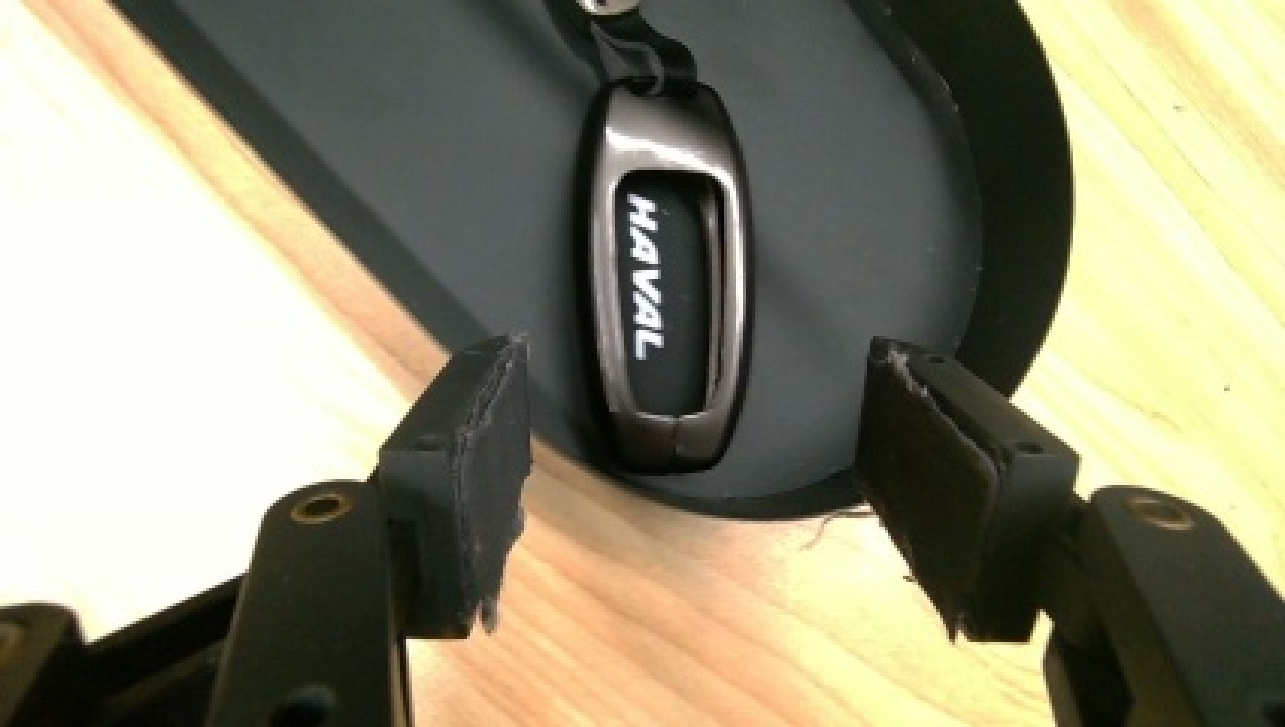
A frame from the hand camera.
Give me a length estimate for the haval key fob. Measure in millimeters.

85 millimeters

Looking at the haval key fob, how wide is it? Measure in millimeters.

34 millimeters

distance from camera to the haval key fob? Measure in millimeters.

145 millimeters

